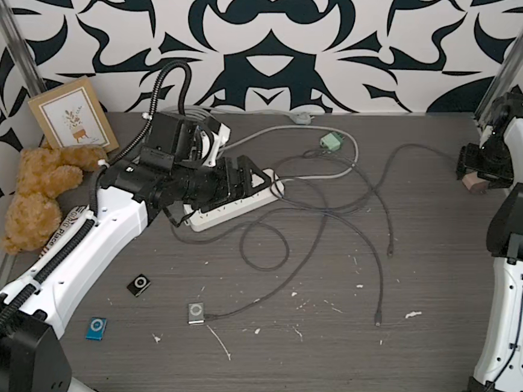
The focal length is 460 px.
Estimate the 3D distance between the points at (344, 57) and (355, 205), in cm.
36.6
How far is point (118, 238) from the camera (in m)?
0.53
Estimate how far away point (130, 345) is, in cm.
86.3
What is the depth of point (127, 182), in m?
0.57
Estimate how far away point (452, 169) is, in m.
1.13
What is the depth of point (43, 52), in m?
1.11
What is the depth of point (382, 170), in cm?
112.3
